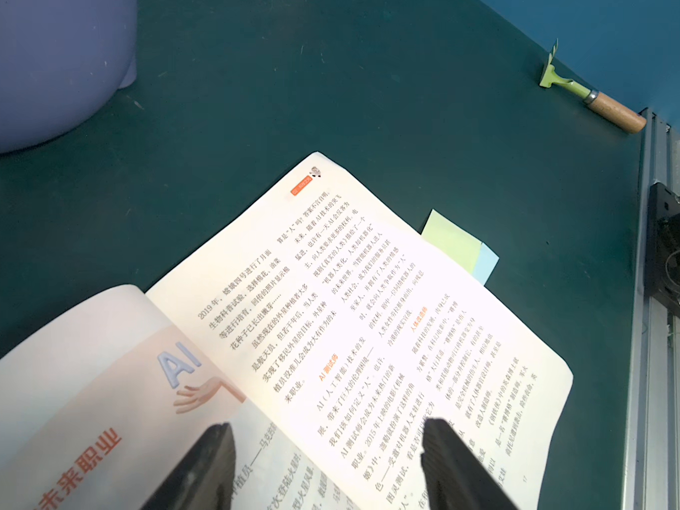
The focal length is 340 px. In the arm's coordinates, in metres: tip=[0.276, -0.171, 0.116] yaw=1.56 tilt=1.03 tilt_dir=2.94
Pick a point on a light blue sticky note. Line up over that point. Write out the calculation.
Light blue sticky note: at (487, 261)
Spot straight below the gripper: (278, 421)
Offset right in the image ≈ 0.168 m
Offset up in the image ≈ 0.110 m
Image right, in the arm's axes = (cos(yaw), sin(yaw)) = (cos(1.56), sin(1.56)) = (0.011, 1.000)
Image up, in the arm's axes = (-sin(yaw), cos(yaw)) = (-1.000, 0.011)
Move = offset right × image right + offset up × image up = 0.168 × (0.011, 1.000) + 0.110 × (-1.000, 0.011) = (-0.108, 0.169) m
New position = tip + move = (0.276, -0.171) + (-0.108, 0.169) = (0.168, -0.002) m
Length of the move = √((-0.108)² + 0.169²) = 0.201 m
Lined up before the move (within 0.02 m)? 0.201 ≥ 0.02, so no
